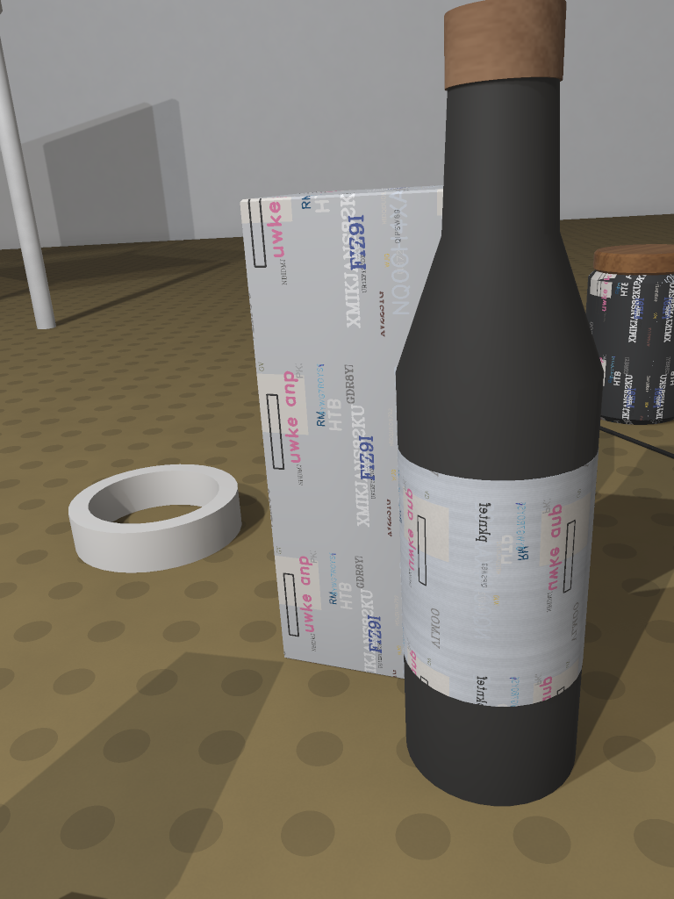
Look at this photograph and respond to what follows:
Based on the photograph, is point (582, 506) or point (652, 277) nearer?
point (582, 506)

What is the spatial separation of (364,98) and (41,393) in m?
2.238

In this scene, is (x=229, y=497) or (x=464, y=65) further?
(x=229, y=497)

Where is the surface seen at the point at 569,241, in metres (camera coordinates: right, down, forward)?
(0.614, -0.549, 1.920)

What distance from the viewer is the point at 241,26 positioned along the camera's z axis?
100.59 inches

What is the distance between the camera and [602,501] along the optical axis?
44.3cm

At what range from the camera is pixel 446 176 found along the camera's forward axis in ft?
0.638

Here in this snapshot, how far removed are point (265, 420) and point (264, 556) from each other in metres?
0.145

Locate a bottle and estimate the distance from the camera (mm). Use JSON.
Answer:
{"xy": [498, 431], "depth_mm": 191}

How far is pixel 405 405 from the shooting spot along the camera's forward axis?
0.209 metres

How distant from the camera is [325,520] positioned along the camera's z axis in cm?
28.3

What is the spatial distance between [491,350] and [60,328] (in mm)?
1053

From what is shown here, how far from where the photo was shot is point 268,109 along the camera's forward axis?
8.669 feet

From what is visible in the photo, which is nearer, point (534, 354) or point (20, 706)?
point (534, 354)

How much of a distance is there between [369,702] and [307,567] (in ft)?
0.191

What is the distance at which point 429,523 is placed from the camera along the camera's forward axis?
21.1 centimetres

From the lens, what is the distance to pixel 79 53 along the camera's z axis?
2.627 meters

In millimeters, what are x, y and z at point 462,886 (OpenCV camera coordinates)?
(36, 127, 210)
